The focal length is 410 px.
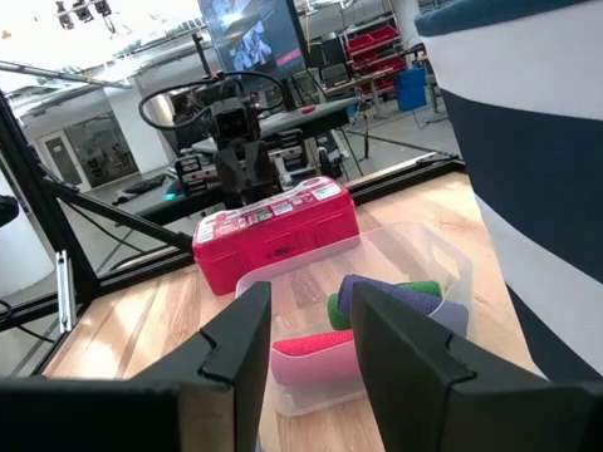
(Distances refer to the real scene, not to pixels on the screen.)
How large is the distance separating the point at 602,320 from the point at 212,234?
19.40 inches

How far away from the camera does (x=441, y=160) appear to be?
2.846ft

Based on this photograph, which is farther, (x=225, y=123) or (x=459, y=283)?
(x=225, y=123)

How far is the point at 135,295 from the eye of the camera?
0.70 m

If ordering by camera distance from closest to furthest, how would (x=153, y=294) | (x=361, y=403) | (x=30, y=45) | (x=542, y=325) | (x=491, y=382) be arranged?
(x=491, y=382) → (x=542, y=325) → (x=361, y=403) → (x=153, y=294) → (x=30, y=45)

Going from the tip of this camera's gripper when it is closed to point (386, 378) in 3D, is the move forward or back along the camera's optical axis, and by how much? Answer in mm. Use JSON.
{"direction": "back", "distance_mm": 28}

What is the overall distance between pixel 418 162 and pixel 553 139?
79.0 cm

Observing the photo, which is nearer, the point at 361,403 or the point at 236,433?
the point at 236,433

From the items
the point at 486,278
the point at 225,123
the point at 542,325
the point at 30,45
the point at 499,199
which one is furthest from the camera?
the point at 30,45

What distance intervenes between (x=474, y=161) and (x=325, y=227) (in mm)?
385

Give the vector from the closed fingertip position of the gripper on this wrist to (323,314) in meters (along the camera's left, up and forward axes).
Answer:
(-0.022, -0.083, 0.360)

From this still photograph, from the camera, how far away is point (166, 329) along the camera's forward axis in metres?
0.55

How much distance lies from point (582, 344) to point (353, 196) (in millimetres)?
621

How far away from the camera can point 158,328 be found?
1.822 feet

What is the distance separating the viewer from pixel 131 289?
73.7 cm

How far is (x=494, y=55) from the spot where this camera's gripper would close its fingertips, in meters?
0.10

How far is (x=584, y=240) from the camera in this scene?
0.15 metres

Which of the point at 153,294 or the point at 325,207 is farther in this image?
the point at 153,294

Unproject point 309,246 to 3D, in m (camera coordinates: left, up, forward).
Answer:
(-0.011, -0.031, 0.601)

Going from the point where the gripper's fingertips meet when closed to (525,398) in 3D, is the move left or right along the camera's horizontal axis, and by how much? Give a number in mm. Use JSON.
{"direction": "right", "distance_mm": 21}

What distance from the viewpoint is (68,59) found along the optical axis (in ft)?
14.22

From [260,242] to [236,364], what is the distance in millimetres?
527

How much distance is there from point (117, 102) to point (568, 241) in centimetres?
529.8

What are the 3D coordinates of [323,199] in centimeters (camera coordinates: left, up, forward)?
(-3.0, 3.9, 59.4)

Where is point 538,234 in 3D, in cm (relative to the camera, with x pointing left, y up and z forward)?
(-10.3, -0.4, 18.4)

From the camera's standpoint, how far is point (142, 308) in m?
0.64

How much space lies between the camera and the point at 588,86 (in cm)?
10.6
